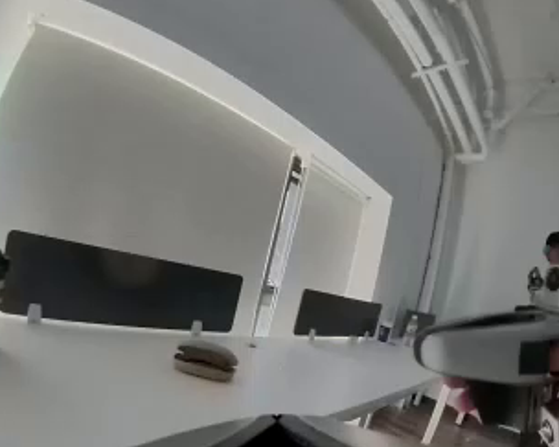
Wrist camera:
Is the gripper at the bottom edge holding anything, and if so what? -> Nothing that can be seen
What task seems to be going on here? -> The gripper seems to be facing a small brown case on a white table, perhaps to pick it up or open it.
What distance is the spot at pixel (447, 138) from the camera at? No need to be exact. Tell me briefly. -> 324 centimetres from the camera.
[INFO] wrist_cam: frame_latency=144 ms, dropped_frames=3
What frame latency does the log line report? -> 144 ms
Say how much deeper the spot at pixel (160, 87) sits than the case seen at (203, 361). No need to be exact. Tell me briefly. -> Around 45 centimetres deeper.
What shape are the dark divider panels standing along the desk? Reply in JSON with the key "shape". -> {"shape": "rectangular"}
